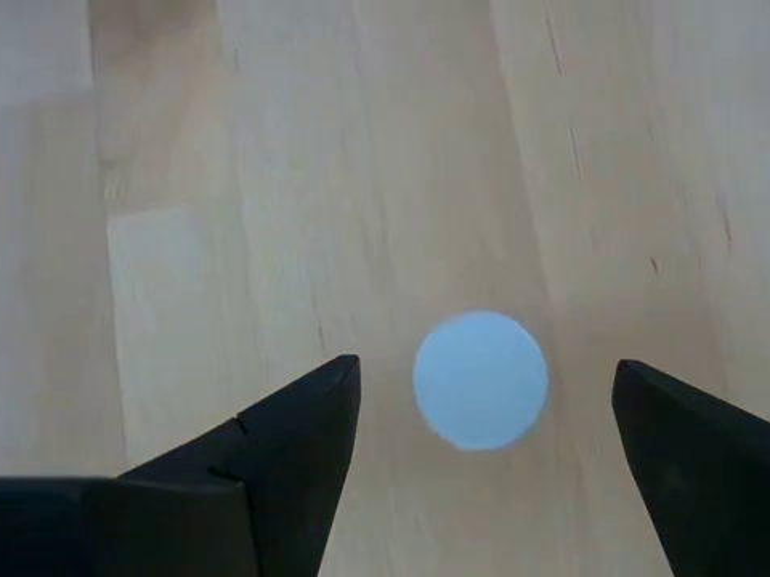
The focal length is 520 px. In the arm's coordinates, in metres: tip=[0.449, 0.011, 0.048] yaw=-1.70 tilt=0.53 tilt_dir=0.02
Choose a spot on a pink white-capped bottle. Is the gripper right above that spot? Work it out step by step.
Pink white-capped bottle: at (480, 379)
Going straight down, the gripper lands at: (490, 384)
Offset right in the image ≈ -0.002 m
Offset up in the image ≈ 0.001 m
Image right, in the arm's axes = (cos(yaw), sin(yaw)) = (cos(-1.70), sin(-1.70)) = (-0.129, -0.992)
Image up, in the arm's axes = (-sin(yaw), cos(yaw)) = (0.992, -0.129)
Move = offset right × image right + offset up × image up = -0.002 × (-0.129, -0.992) + 0.001 × (0.992, -0.129) = (0.001, 0.002) m
Target = tip + move = (0.449, 0.011) + (0.001, 0.002) = (0.450, 0.013) m
Distance to move = √(0.001² + 0.002²) = 0.002 m
Lined up (within 0.02 m)? 0.002 < 0.02, so yes
